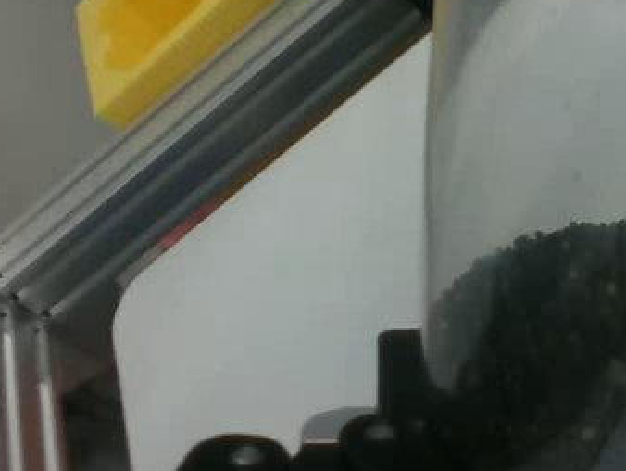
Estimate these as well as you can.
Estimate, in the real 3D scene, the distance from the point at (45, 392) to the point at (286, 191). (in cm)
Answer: I'd say 30.4 centimeters.
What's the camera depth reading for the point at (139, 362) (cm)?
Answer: Roughly 63.2 centimeters.
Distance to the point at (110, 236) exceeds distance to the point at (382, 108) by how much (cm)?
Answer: Approximately 23.8 centimeters.
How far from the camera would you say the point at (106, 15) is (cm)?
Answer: Its depth is about 90.0 centimeters.
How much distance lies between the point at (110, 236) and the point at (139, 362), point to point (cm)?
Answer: Around 22.2 centimeters, point to point.
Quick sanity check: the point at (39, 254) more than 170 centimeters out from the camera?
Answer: nope
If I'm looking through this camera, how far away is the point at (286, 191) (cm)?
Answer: Around 61.9 centimeters.
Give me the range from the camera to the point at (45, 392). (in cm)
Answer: It's about 82.8 centimeters away.
